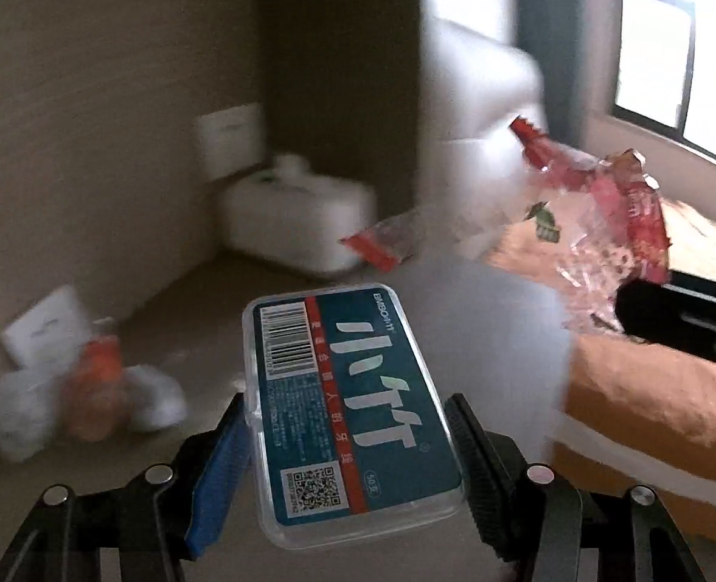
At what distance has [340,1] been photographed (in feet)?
1.077

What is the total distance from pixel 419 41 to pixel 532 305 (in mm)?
313

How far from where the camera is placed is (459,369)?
32.4 centimetres

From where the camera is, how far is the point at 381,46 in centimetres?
34.2

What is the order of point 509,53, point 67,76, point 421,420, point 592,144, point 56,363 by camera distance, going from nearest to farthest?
point 421,420 < point 67,76 < point 56,363 < point 509,53 < point 592,144

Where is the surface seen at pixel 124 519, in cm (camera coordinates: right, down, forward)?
(-4.6, 4.5, 5.3)

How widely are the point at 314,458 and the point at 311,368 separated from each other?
2.8 centimetres

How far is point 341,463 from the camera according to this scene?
85 millimetres

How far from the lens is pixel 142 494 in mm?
61

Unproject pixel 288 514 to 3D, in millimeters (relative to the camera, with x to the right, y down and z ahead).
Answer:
(-16, 52, 75)

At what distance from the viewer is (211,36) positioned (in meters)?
0.337

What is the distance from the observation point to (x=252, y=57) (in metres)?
0.402

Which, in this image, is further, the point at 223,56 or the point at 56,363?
the point at 223,56

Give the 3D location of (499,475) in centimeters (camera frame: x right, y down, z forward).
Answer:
(3.3, 4.2, 7.5)

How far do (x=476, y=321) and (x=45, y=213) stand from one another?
0.442m

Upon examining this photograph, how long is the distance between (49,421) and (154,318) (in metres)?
0.174

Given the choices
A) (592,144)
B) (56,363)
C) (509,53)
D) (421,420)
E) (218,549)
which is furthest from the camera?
(592,144)

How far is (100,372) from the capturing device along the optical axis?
237 millimetres

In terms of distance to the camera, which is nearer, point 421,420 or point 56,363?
point 421,420

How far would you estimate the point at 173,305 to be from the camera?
393 millimetres

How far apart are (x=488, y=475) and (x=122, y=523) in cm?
8.1

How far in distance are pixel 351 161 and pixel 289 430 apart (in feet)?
1.321

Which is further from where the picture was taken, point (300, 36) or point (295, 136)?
point (295, 136)
